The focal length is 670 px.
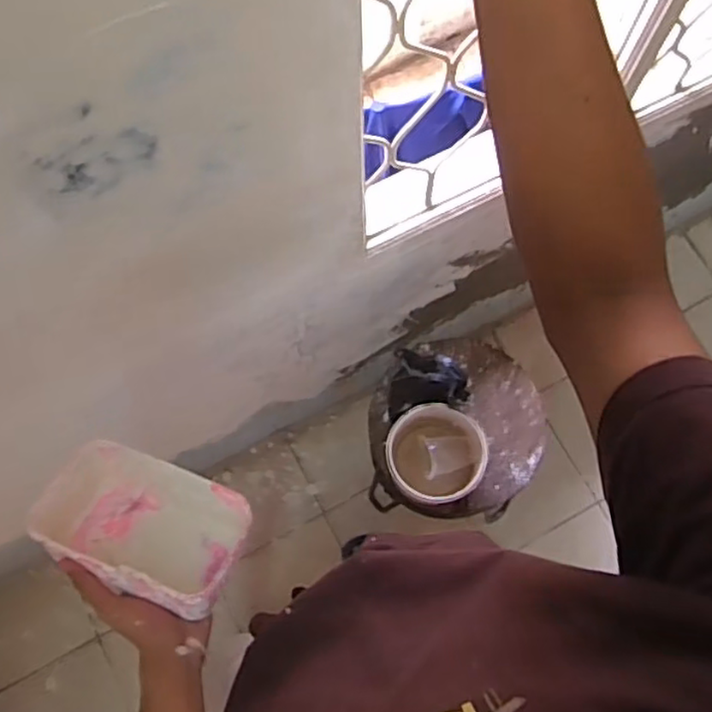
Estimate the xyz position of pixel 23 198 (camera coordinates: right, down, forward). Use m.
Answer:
(-0.267, -0.127, 0.538)

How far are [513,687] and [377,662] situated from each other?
16.9 cm

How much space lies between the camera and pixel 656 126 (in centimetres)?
108.6

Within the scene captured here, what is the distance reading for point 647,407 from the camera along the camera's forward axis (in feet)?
1.008

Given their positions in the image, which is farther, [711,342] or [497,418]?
[711,342]

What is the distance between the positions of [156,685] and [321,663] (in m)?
0.168

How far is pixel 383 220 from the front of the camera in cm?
98.9

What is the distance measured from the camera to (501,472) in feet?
3.880

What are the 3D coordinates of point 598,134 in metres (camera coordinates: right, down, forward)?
(0.122, -0.111, 0.336)

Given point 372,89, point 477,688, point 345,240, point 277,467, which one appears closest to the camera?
point 477,688

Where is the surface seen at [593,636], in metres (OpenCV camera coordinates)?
(0.110, 0.129, 0.306)

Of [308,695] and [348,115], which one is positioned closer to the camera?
[308,695]

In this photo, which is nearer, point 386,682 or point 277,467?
point 386,682

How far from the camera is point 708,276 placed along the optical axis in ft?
5.715

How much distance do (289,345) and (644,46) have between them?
2.172 feet

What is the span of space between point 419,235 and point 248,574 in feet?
3.209

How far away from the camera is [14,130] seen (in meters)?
0.476

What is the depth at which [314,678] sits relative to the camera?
0.492 m

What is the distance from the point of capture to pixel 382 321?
129.5 centimetres

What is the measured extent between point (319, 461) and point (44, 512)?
110.1 centimetres

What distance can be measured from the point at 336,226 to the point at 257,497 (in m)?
1.093

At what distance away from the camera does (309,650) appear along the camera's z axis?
20.56 inches

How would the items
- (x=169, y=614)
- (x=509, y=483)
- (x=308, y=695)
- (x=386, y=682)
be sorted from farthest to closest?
(x=509, y=483)
(x=169, y=614)
(x=308, y=695)
(x=386, y=682)
